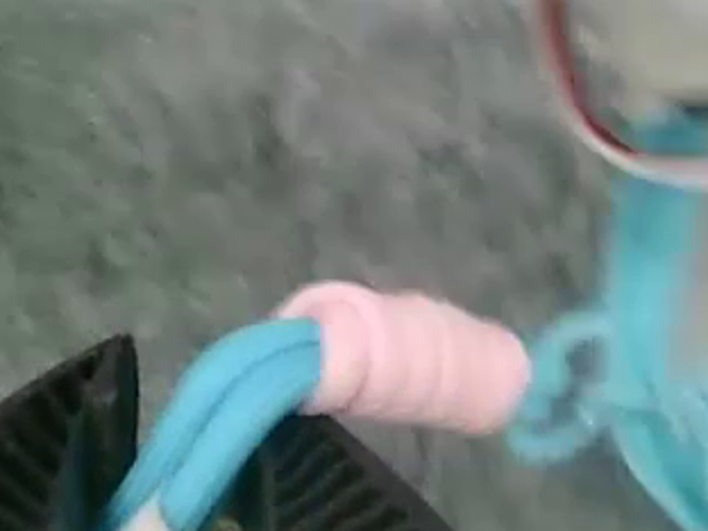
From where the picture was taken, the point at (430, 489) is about 26.2 cm away.
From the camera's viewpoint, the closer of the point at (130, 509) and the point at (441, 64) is the point at (130, 509).
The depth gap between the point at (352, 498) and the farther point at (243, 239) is 13.7 cm.
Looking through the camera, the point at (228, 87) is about 24.2 cm away.
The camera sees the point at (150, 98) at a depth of 23.6 cm.
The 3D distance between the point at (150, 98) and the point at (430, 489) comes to 11.8 cm.
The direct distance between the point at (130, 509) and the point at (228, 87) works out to 14.2 cm.
